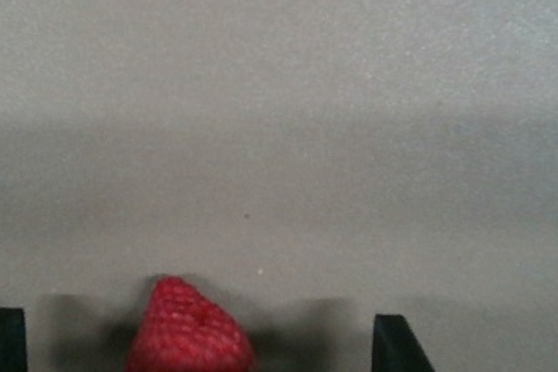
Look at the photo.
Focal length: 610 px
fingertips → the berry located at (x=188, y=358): 3 cm.
